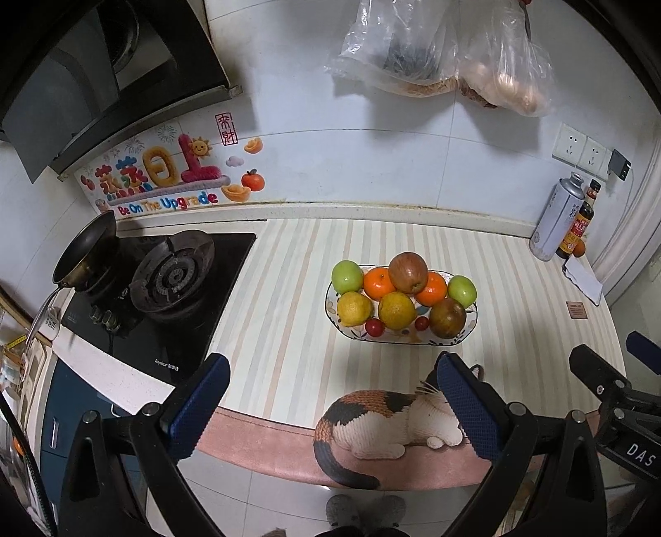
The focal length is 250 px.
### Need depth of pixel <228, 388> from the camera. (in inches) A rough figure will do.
15 inches

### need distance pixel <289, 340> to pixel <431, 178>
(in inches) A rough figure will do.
18 inches

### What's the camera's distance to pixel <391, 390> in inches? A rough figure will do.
15 inches

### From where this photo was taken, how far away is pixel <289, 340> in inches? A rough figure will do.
17 inches

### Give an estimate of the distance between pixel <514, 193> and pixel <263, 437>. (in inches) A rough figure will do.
29 inches

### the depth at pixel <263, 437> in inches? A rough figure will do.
13 inches

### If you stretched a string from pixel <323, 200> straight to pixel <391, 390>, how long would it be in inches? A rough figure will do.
18 inches

